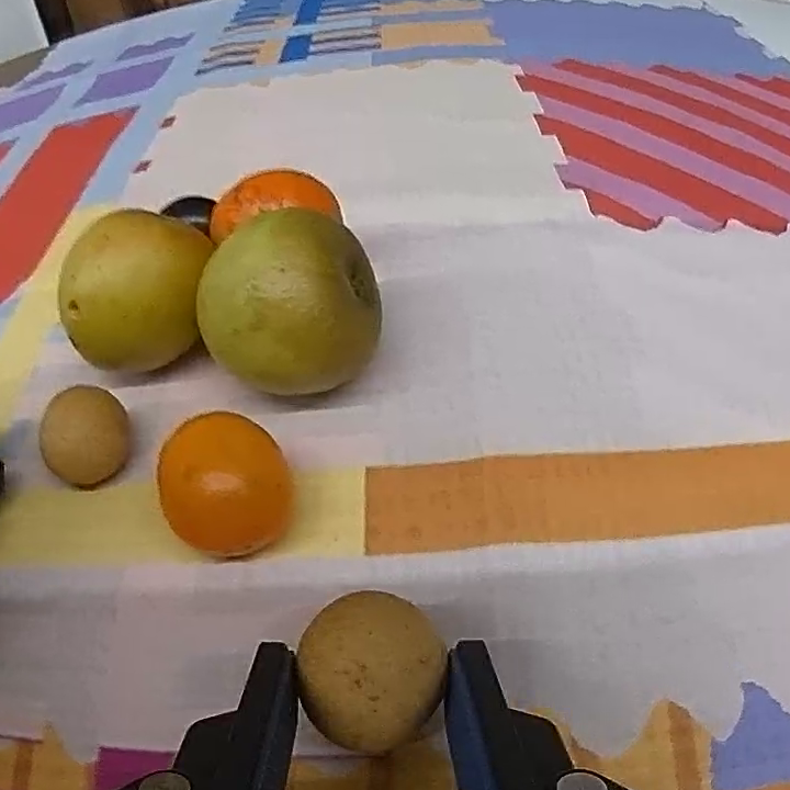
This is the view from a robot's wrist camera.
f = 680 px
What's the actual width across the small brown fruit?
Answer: I'd say 2.7 centimetres.
